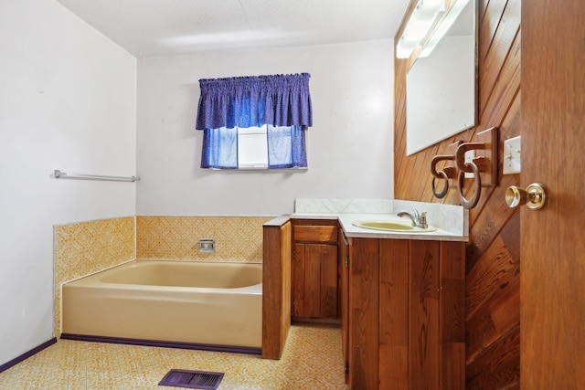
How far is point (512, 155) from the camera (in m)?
0.91
